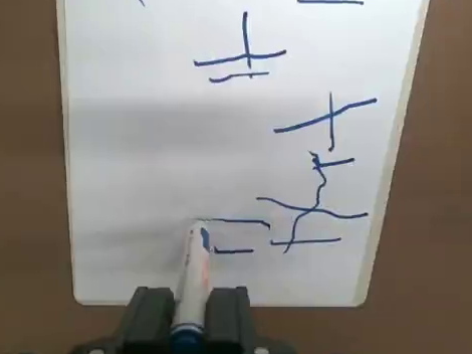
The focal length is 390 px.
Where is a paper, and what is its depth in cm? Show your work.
Location: (237, 71)
Opposite edges: (65, 123), (402, 123)
Span in the image = 402 - 65 = 337 px
True span ≈ 21.9 cm
Depth = focal length * true span / span in the image = 390 * 21.9 / 337 = 25.3 cm
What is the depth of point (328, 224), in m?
0.279
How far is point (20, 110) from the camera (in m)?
0.240
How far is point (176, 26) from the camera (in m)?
0.229
